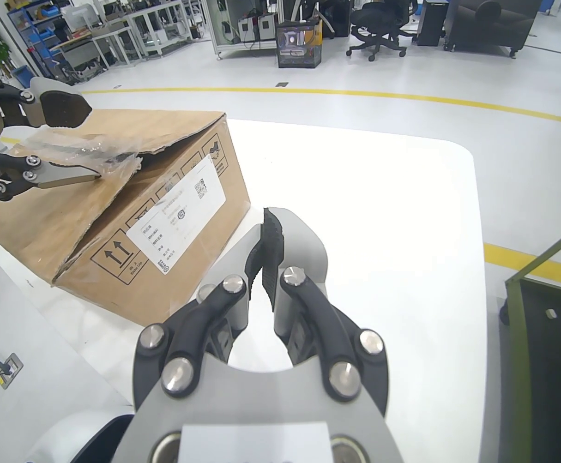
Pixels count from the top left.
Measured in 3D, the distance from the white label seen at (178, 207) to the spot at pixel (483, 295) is 37 centimetres.
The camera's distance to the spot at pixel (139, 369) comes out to 6 centimetres.
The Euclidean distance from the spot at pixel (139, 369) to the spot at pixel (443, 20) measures 389 centimetres.
